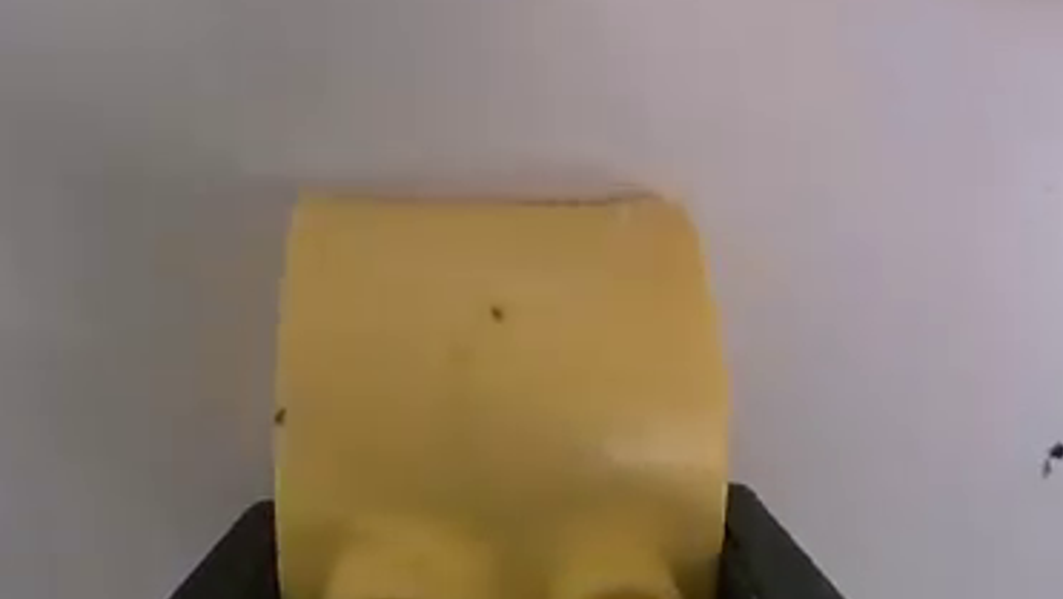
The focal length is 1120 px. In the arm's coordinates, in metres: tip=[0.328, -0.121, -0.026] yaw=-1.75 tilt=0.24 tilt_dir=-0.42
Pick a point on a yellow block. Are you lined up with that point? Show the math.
Yellow block: pixel (499, 457)
Going straight down, the gripper lands at: (500, 557)
Error right in the picture ≈ 0.000 m
Error up in the picture ≈ 0.019 m
Picture right, in the arm's axes = (cos(yaw), sin(yaw)) = (cos(-1.75), sin(-1.75)) = (-0.178, -0.984)
Picture up, in the arm's axes = (-sin(yaw), cos(yaw)) = (0.984, -0.178)
Move = error right × picture right + error up × picture up = 0.000 × (-0.178, -0.984) + 0.019 × (0.984, -0.178) = (0.019, -0.003) m
Target = tip + move = (0.328, -0.121) + (0.019, -0.003) = (0.347, -0.124) m
Distance to move = √(0.019² + (-0.003)²) = 0.019 m
Lined up (within 0.02 m)? 0.019 < 0.02, so yes
